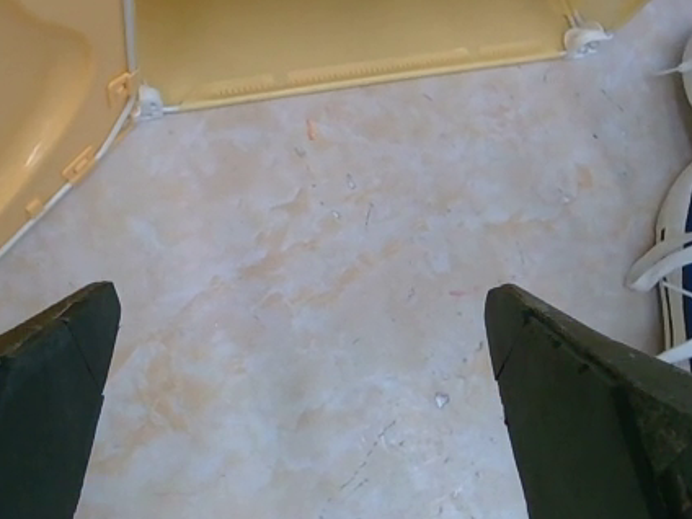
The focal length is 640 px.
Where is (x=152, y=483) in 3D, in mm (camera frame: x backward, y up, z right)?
(-334, -117, -102)

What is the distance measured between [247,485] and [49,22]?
25.0 cm

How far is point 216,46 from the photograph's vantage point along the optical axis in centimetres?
41.2

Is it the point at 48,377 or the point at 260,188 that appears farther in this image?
the point at 260,188

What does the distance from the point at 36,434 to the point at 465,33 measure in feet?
1.445

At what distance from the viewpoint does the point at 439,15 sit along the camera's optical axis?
0.471m

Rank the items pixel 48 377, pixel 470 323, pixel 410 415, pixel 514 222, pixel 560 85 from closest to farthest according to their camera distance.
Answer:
pixel 48 377 < pixel 410 415 < pixel 470 323 < pixel 514 222 < pixel 560 85

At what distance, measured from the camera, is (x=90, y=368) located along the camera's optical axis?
0.427 feet

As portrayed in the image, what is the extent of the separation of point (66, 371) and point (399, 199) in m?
0.322

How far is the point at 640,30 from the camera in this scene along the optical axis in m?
0.526

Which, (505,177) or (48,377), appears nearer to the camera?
(48,377)

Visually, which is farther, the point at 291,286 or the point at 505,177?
the point at 505,177

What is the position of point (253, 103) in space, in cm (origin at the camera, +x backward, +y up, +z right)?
(-41.1, 10.3, -6.1)

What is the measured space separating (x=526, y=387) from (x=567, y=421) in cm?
1.8

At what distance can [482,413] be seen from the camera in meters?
0.395

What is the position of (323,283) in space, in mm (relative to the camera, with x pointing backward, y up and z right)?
(-391, -14, -14)

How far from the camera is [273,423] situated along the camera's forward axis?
1.180 feet

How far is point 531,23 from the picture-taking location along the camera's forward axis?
1.613 ft

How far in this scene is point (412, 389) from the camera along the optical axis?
0.388 m

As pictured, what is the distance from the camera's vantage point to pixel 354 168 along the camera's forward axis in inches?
16.47

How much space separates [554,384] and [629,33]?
19.54 inches

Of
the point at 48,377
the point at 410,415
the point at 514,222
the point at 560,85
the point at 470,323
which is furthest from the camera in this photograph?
the point at 560,85

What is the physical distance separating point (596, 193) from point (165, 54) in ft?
1.032
